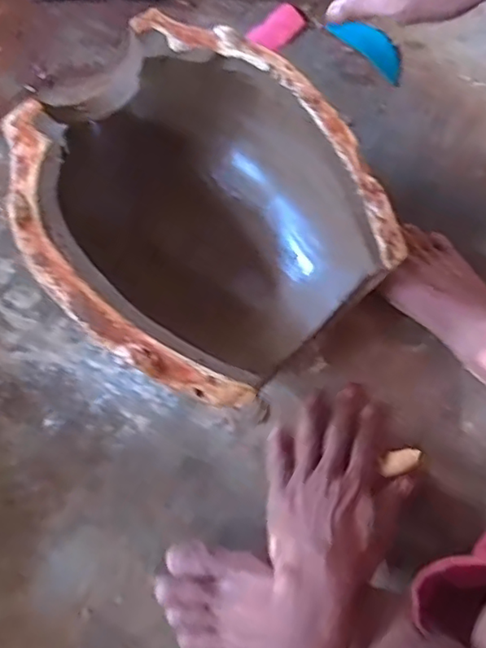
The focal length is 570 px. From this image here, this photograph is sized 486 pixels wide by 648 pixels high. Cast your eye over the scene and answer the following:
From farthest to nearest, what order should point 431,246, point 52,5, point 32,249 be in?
point 52,5
point 431,246
point 32,249

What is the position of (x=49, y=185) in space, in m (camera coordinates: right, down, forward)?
(-0.173, -0.125, 0.495)

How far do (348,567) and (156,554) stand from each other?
0.617ft

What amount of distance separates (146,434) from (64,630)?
17.2cm

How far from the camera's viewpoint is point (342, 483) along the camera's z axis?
0.494 meters

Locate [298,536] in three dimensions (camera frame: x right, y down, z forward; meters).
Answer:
(0.043, 0.160, 0.457)

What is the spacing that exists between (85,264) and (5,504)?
0.791 feet

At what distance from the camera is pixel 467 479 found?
0.549 metres

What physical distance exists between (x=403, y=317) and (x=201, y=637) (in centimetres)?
33.9

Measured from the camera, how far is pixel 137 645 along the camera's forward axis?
52.7 centimetres

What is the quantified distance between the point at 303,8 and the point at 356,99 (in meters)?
0.168

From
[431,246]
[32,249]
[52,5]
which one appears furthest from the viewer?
[52,5]

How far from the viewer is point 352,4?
0.396m

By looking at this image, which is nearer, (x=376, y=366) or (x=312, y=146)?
(x=312, y=146)

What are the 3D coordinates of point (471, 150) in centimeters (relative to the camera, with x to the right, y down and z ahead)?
(26.9, -20.5, 64.2)

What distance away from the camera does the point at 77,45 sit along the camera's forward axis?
69.3 centimetres

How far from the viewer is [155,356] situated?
46.0 centimetres

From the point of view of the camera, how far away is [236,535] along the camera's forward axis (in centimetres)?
53.6

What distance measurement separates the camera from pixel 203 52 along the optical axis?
0.512 m

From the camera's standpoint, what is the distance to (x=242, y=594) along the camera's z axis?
48.6 centimetres

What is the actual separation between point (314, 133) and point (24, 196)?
26.6cm

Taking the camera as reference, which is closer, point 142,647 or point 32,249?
point 32,249

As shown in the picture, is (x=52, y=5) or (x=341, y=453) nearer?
(x=341, y=453)
